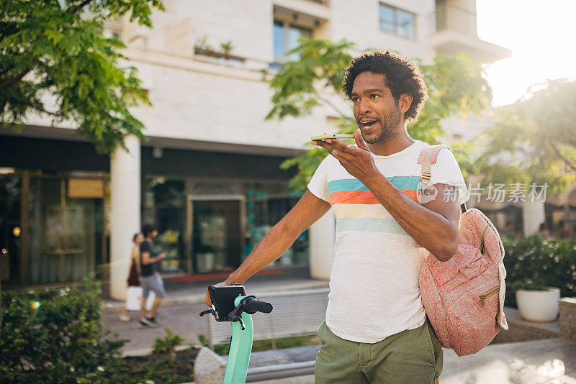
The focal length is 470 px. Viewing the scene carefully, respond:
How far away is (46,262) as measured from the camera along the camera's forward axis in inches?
512

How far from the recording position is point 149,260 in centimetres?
873

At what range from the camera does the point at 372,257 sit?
1.76m

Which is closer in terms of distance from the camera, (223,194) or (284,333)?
(284,333)

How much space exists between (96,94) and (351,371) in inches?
163

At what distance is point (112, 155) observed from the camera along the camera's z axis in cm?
657

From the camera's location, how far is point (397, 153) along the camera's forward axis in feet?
6.08

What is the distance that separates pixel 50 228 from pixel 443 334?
13.4m

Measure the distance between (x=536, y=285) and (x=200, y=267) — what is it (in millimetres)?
11234

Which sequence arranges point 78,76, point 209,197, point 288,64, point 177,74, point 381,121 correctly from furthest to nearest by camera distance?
1. point 209,197
2. point 177,74
3. point 288,64
4. point 78,76
5. point 381,121

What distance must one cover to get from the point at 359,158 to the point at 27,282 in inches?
532

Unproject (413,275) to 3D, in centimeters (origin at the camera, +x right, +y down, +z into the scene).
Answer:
(47, 31, 176)

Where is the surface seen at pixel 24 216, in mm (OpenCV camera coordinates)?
(-7022, 663, 12664)

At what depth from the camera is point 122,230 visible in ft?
38.6

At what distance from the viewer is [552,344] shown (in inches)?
219

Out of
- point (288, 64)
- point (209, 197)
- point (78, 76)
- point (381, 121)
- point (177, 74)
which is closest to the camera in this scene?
point (381, 121)

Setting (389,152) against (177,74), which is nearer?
(389,152)

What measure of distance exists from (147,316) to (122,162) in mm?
4506

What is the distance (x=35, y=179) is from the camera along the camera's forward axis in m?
12.8

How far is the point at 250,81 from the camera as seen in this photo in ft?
45.4

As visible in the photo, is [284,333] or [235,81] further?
[235,81]

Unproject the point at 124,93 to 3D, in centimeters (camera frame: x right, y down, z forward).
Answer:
(-196, -119, 568)

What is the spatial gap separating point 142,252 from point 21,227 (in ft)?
19.2
